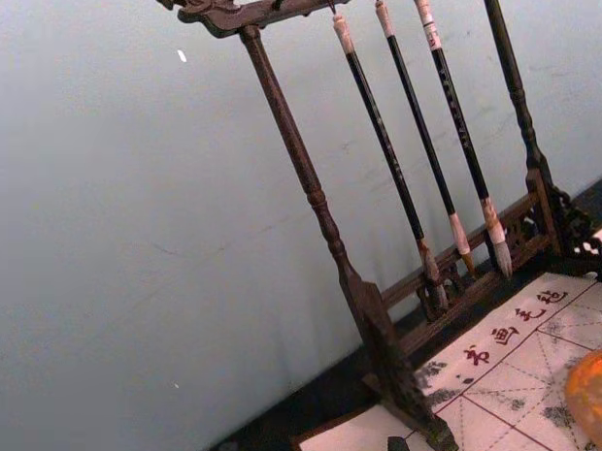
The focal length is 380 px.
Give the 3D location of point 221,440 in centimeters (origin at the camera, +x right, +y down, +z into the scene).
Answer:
(-7.9, 21.5, 38.4)

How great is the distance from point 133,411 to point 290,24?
386mm

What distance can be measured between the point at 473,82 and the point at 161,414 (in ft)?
1.576

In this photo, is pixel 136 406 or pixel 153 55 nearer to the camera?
pixel 153 55

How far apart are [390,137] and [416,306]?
17.9 centimetres

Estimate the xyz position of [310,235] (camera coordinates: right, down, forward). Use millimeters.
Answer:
(9, 10, 385)

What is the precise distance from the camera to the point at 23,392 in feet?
1.048

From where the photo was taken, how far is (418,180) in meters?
0.426

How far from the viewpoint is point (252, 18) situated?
0.711ft

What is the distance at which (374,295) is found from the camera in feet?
0.773

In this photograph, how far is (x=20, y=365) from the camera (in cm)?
31.6

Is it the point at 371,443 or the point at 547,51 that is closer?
the point at 371,443

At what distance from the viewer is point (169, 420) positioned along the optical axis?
0.365m

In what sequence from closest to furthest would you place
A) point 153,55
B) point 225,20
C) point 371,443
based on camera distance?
point 225,20 → point 371,443 → point 153,55

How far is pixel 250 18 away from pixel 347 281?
16.4cm

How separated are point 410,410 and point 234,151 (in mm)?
252

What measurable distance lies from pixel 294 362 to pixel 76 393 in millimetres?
200

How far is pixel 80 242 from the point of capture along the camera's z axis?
31.8 centimetres

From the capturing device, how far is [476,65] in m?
0.431

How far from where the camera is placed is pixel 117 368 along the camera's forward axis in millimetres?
342

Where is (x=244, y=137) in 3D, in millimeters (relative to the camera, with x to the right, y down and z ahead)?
(-52, -81, 351)

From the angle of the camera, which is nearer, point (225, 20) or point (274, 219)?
point (225, 20)

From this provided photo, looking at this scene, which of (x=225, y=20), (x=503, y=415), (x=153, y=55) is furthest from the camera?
(x=153, y=55)
